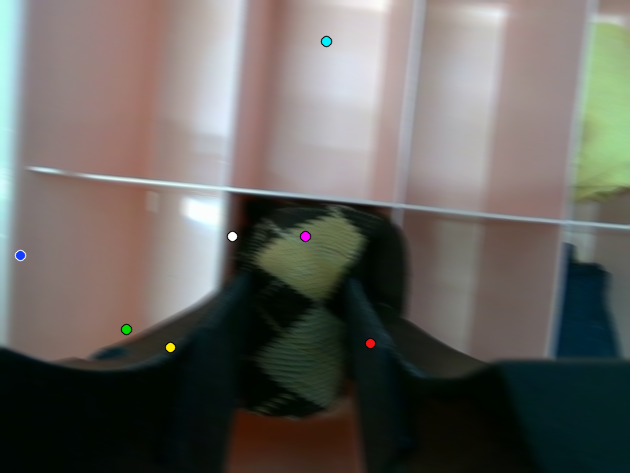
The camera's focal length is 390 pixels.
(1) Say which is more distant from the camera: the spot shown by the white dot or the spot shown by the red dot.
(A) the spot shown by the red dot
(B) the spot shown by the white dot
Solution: B
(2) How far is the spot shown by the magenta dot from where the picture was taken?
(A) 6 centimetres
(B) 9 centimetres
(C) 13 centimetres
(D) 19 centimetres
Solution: C
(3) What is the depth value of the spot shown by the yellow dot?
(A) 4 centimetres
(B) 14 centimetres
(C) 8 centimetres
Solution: C
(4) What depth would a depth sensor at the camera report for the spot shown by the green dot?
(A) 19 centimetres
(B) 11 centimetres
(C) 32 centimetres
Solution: A
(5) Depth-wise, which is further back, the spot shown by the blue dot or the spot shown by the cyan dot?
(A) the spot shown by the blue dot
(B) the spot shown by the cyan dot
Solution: B
